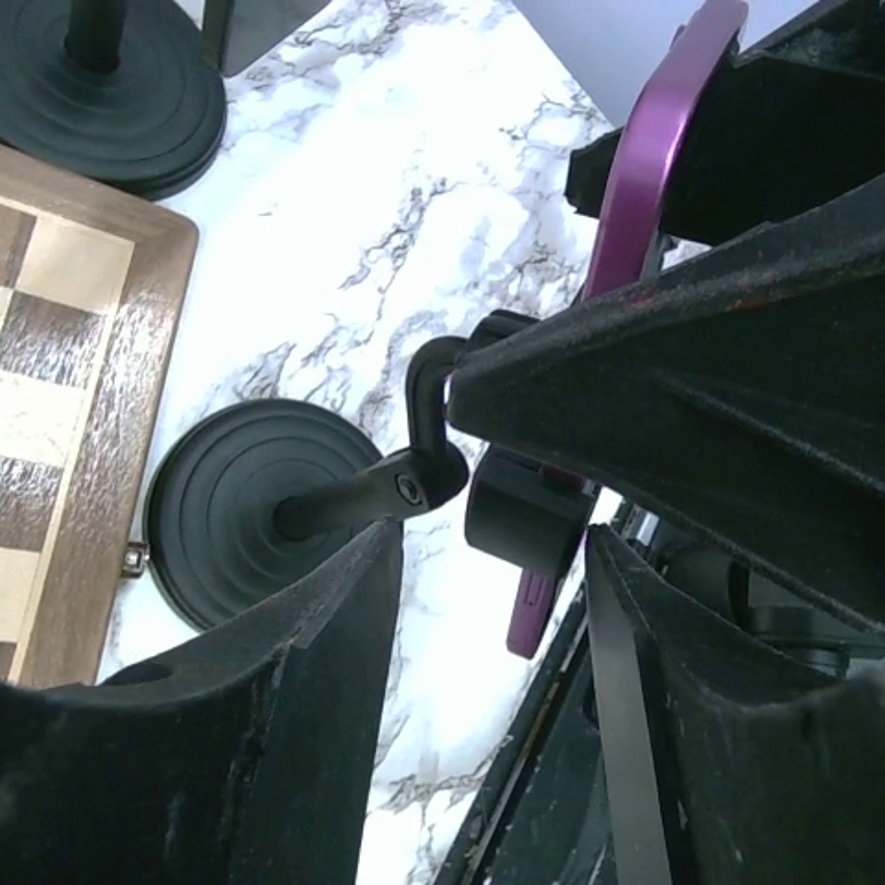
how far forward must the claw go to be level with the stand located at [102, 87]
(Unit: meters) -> 0.227 m
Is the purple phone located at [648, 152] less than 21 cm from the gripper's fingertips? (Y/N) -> Y
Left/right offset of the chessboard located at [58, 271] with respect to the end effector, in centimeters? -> left 16.9 cm
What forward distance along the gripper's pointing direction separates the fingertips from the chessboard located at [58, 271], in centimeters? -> 14.4 cm
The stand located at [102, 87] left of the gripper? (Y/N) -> Y
